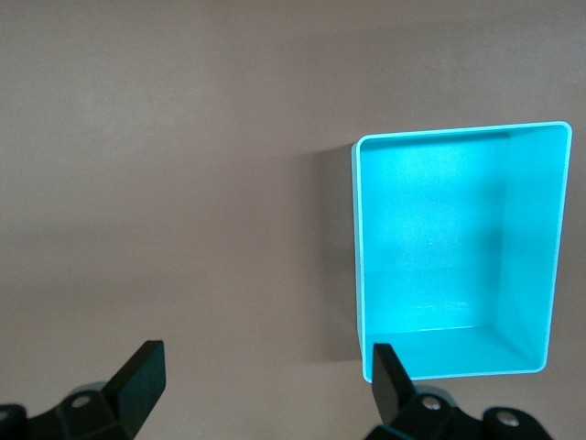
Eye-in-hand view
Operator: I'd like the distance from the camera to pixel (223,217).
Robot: ~0.521 m.
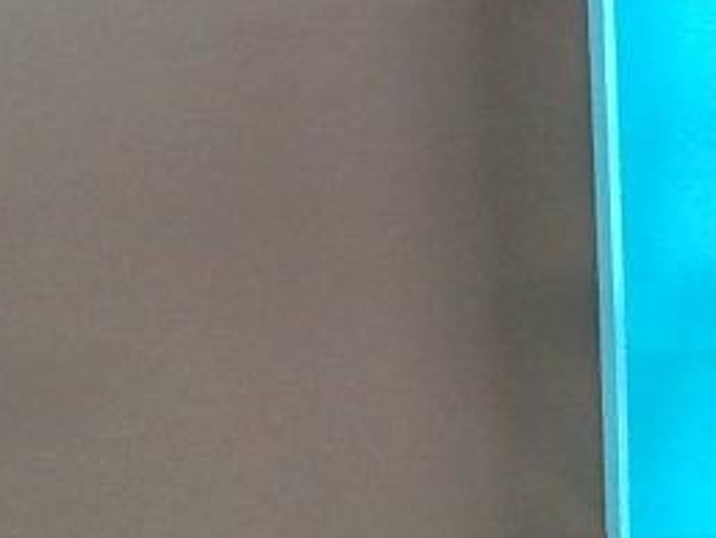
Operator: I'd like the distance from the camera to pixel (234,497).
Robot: ~0.572 m.
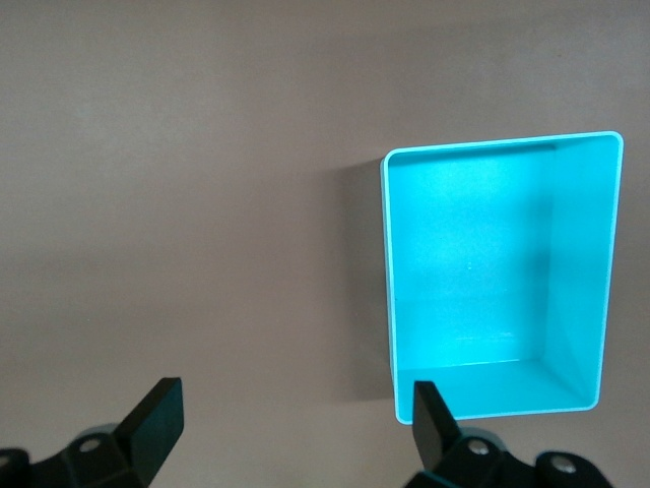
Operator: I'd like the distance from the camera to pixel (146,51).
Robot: ~0.466 m.
